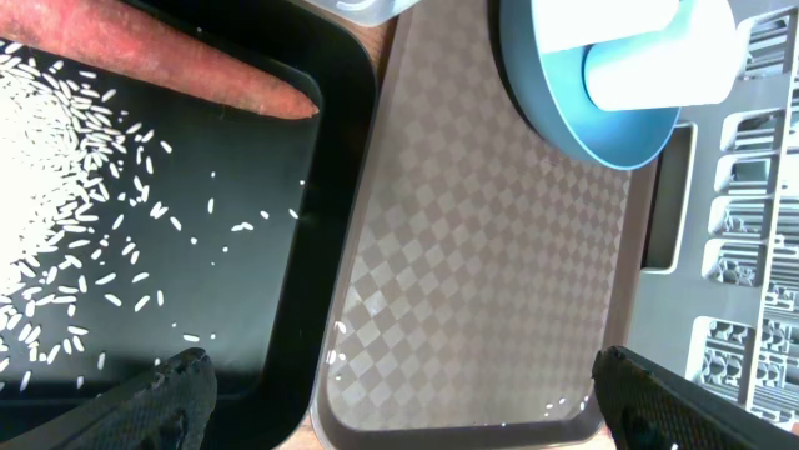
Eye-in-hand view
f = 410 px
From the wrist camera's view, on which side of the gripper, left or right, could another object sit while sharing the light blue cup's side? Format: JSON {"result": "right"}
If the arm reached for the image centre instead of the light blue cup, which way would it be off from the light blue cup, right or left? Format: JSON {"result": "left"}
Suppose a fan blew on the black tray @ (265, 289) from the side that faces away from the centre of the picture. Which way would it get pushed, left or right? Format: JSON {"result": "right"}
